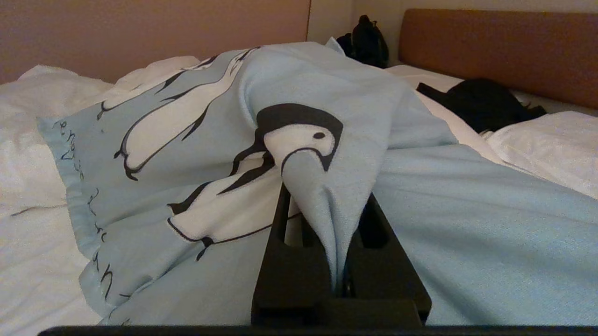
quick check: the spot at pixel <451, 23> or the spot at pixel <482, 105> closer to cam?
spot at pixel <482, 105>
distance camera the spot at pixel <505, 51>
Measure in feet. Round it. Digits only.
4
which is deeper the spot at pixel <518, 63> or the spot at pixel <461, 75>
spot at pixel <461, 75>
